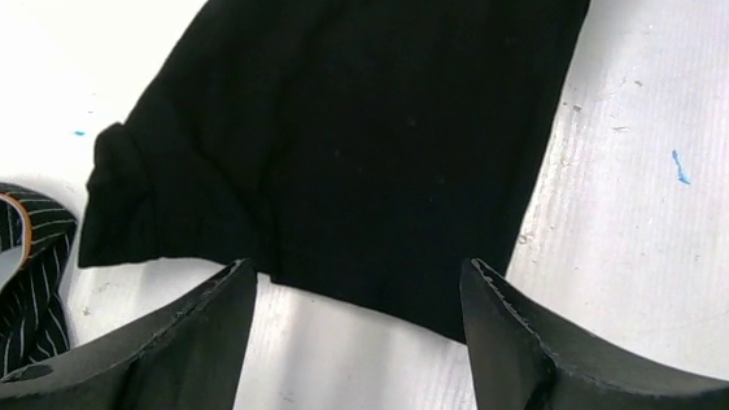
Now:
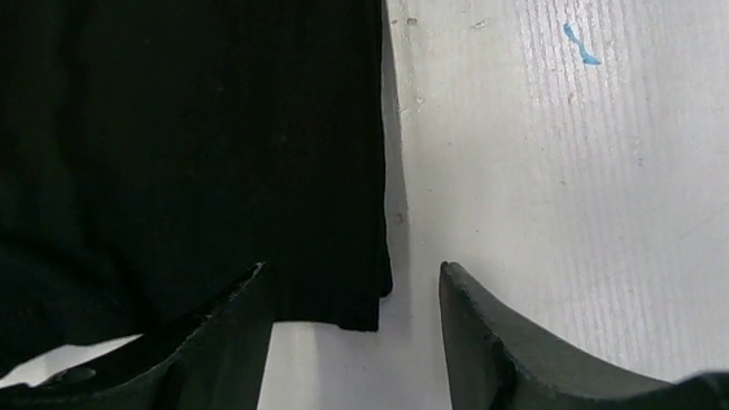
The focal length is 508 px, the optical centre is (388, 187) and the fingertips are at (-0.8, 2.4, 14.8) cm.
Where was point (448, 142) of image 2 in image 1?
[573, 198]
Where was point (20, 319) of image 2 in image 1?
[183, 223]
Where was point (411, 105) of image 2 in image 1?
[558, 164]
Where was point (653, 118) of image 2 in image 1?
[711, 232]
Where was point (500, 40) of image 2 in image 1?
[630, 144]
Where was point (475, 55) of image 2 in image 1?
[612, 147]
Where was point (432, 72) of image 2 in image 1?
[579, 147]
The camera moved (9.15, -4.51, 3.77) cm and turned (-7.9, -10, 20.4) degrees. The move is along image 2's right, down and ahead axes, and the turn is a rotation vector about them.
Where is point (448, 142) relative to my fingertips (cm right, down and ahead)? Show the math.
Match in image 1: (573, 198)
Lens distortion: small
Corrected for the turn = (573, 198) rotated by (7.9, 10, -20.4) degrees = (662, 38)
Parallax in x = 662 - 448 = 214 px
Pixels from centre = 662 - 388 = 274 px
Depth = (focal length * move right - pixels from centre * move ahead) / parallax = (508 * 9.15 - 274 * 3.77) / 214 = (4648.2 - 1032.98) / 214 = 3615.22 / 214 = 16.9 cm
Right of the camera = (x - centre x) * depth / focal length = (448 - 388) * 16.9 / 508 = 2.0 cm
Down from the camera = (y - centre y) * depth / focal length = (142 - 187) * 16.9 / 508 = -1.5 cm
From the fingertips = (right, down, depth) - fingertips = (2.0, -1.5, 16.9) - (-0.8, 2.4, 14.8) = (2.8, -3.9, 2.1) cm
Between the fingers? no
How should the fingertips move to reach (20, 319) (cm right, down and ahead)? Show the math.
Match in image 1: (183, 223)
Lens distortion: small
Corrected for the turn = (183, 223) rotated by (7.9, 10, -20.4) degrees = (291, 204)
Parallax in x = 291 - 20 = 271 px
Pixels from centre = 291 - 388 = -97 px
Depth = (focal length * move right - pixels from centre * move ahead) / parallax = (508 * 9.15 - (-97) * 3.77) / 271 = (4648.2 - (-365.69)) / 271 = 5013.89 / 271 = 18.5 cm
Right of the camera ~ -13.6 cm
Down from the camera ~ 4.9 cm
From the fingertips = (right, down, depth) - fingertips = (-13.6, 4.9, 18.5) - (-0.8, 2.4, 14.8) = (-12.8, 2.5, 3.7) cm
Between the fingers? no
